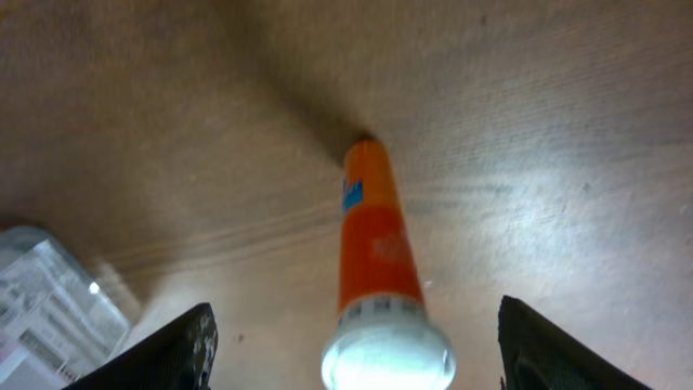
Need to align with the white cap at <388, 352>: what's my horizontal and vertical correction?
1.1cm right / 0.1cm down
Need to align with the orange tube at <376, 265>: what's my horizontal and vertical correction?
1.0cm right / 0.6cm up
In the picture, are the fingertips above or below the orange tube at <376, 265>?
Below
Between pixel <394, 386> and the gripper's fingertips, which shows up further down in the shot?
Pixel <394, 386>
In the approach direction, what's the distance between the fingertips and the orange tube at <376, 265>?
About 1.8cm
